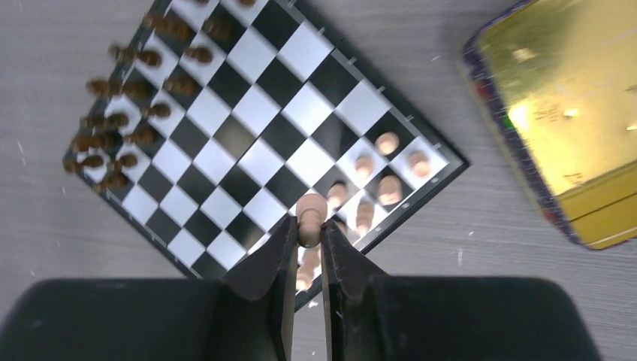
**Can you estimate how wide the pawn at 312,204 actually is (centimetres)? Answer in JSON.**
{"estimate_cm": 1.1}

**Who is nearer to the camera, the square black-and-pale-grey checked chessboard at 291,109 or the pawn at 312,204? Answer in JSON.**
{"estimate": "pawn"}

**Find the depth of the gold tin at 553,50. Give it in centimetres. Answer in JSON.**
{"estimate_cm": 23.5}

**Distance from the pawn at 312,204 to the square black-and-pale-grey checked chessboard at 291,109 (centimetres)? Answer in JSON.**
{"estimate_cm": 14.5}

